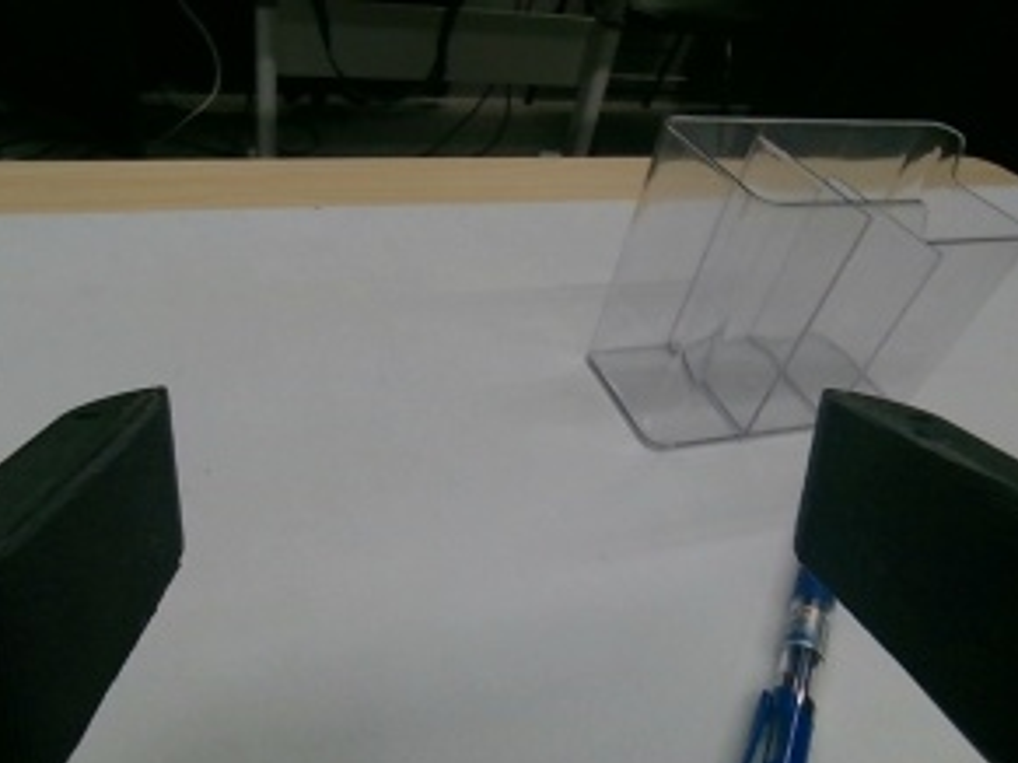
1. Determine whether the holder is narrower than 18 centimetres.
Yes
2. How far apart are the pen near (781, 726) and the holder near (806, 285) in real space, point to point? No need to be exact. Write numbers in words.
Fifteen centimetres
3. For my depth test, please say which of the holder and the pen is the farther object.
The holder
